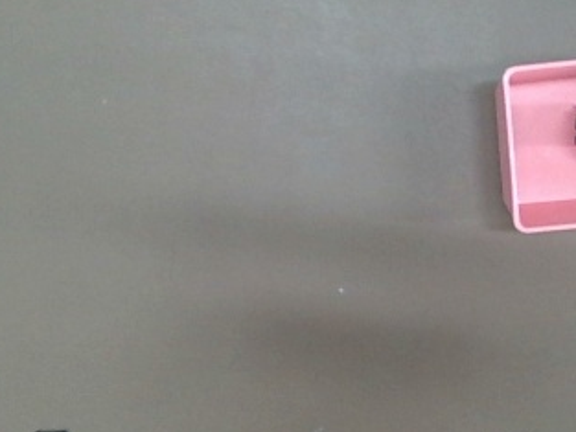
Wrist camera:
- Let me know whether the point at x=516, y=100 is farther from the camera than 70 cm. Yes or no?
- no
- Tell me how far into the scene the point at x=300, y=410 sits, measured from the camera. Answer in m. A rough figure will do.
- 0.56 m
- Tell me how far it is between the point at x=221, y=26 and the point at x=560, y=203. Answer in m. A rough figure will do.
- 0.28 m
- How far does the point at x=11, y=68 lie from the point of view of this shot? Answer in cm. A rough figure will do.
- 55 cm
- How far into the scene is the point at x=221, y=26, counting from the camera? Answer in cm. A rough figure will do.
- 53 cm
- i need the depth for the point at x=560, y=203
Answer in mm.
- 514 mm
